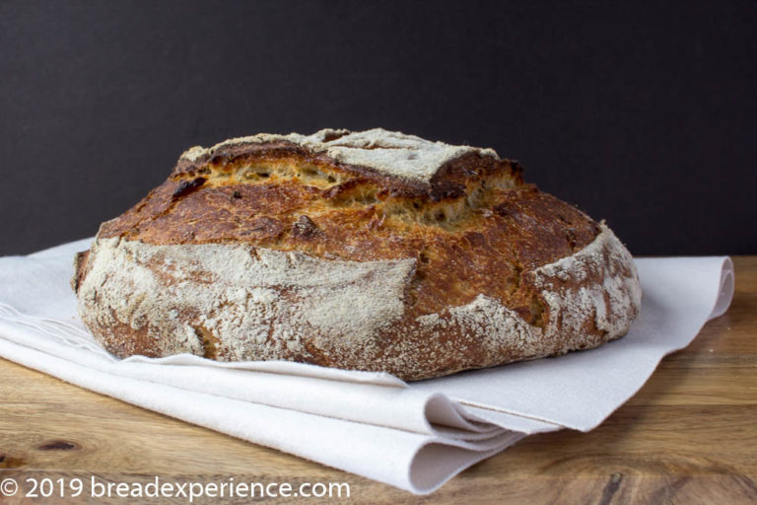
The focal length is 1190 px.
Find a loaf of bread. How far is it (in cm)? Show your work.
Pixel: (356, 258)
Edge pixels: (80, 254), (632, 266)
Span in pixels = sqrt((632 - 80)**2 + (266 - 254)**2) = 552 px
Real span ~ 25.5 cm
Depth = focal length * real span / span in pixels = 1190 * 25.5 / 552 = 55.0 cm
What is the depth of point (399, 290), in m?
0.52
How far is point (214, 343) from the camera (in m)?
0.53
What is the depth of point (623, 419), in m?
0.50
